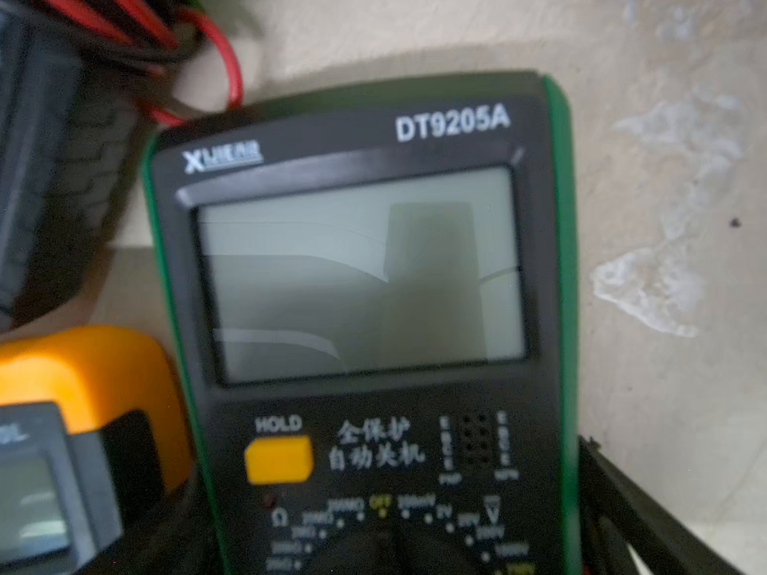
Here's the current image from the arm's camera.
Operator: Quick one: in the hand's frame, is the yellow meter seen at (41, 372) up or down from the tool line, and how far, in centimetres?
Robot: That's 4 cm up, gripper frame.
Operator: What direction, left or right, puts the gripper in line with the yellow meter seen at (41, 372)?
Robot: Hmm, left.
